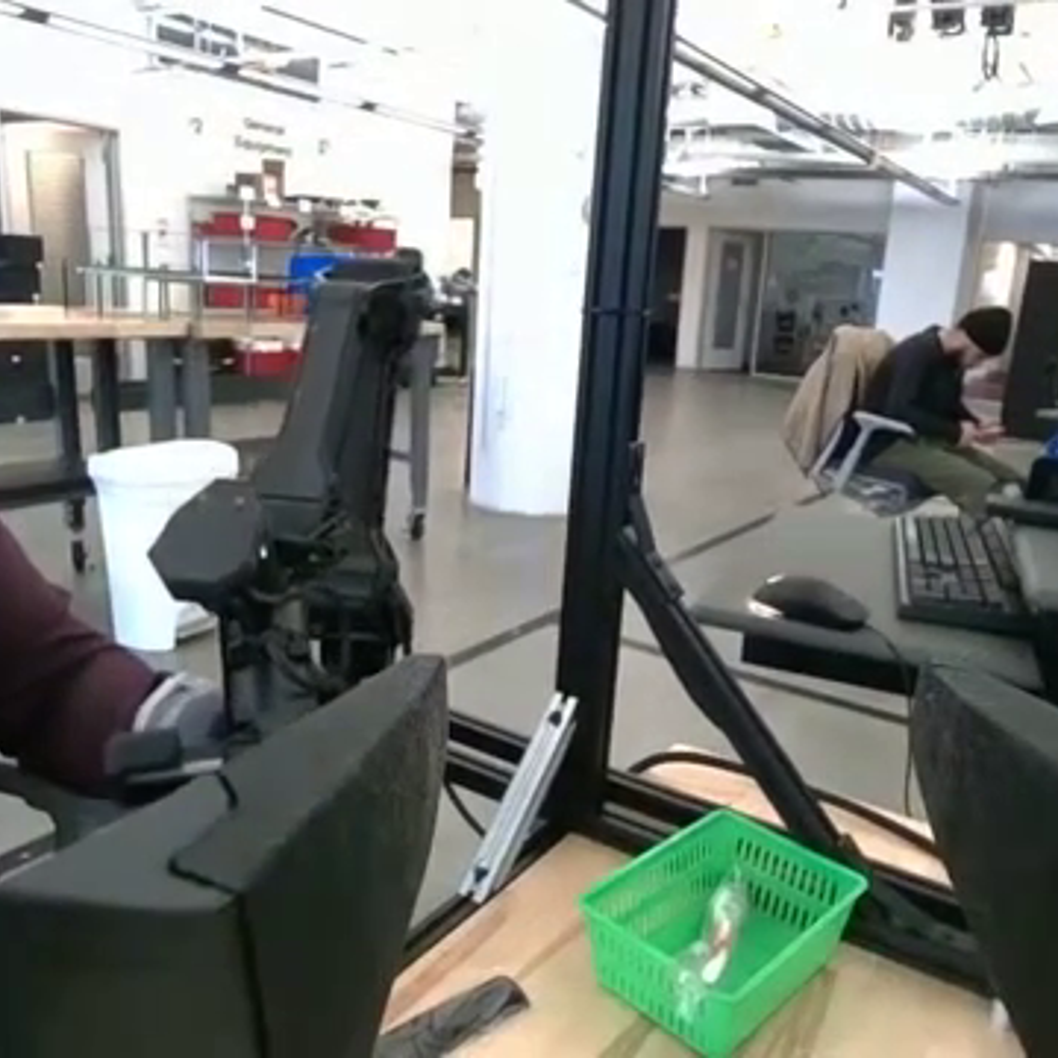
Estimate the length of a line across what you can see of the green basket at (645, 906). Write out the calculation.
True size: about 11.6 cm
Edges: (655, 850), (792, 995)
Apparent size = sqrt((792 - 655)^2 + (995 - 850)^2) = 199 px
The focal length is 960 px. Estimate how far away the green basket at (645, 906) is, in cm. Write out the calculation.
Depth = focal length * true size / apparent size = 960 * 11.6 / 199 = 56.0 cm
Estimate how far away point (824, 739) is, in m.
2.655
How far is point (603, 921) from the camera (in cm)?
53.5
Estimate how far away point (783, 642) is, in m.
0.991
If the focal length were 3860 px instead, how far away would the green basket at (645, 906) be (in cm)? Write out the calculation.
Depth = focal length * true size / apparent size = 3860 * 11.6 / 199 = 225.0 cm
